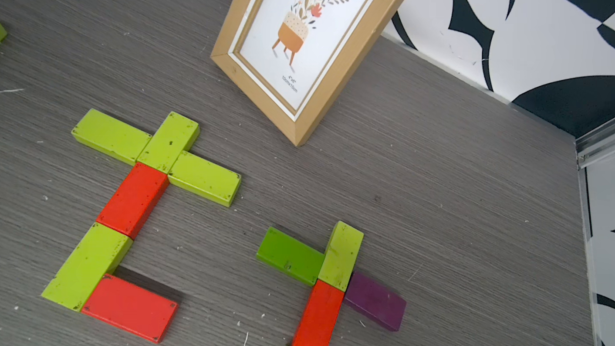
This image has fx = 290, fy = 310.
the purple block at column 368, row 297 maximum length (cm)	5.9
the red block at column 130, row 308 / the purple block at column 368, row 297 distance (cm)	19.8
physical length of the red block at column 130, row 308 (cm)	6.1
